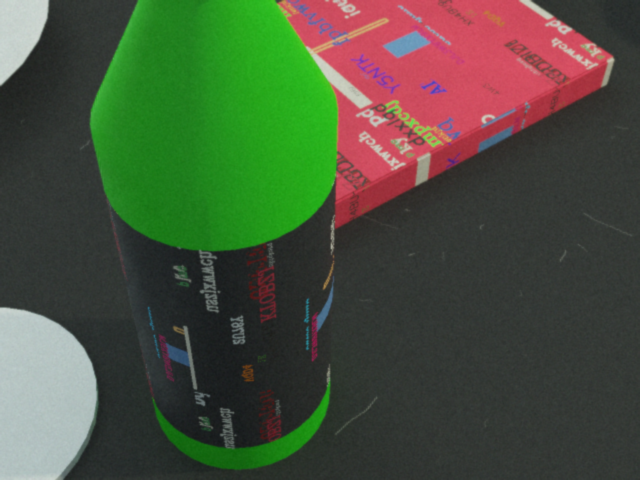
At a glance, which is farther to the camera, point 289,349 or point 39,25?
point 39,25

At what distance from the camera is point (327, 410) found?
346 mm

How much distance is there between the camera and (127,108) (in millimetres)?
227

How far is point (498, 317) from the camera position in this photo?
376mm

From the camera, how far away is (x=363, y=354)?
363 millimetres

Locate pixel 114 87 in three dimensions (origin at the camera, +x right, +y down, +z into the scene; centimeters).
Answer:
(-5.1, -3.8, 23.2)

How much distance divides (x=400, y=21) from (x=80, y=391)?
0.251 m

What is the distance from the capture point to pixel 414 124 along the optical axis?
0.428m

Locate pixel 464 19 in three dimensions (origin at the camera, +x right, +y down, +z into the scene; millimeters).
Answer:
(74, -113, 482)

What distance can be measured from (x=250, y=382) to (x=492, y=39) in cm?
25.6

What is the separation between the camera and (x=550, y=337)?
1.212 ft

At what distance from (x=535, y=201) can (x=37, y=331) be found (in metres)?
0.220

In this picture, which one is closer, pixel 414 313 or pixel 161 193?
pixel 161 193

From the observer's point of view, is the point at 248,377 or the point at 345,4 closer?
the point at 248,377

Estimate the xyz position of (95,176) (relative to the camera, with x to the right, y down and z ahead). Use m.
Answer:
(-0.102, -0.029, 0.427)

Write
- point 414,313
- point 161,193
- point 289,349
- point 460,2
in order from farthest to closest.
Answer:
point 460,2 → point 414,313 → point 289,349 → point 161,193

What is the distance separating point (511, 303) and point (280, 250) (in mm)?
159

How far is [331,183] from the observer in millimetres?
257

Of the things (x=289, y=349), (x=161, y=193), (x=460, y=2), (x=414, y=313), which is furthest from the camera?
(x=460, y=2)

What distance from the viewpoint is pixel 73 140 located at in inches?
17.43

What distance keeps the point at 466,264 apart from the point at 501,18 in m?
0.156

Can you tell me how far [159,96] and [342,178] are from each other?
0.189 m

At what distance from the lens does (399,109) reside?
0.435m
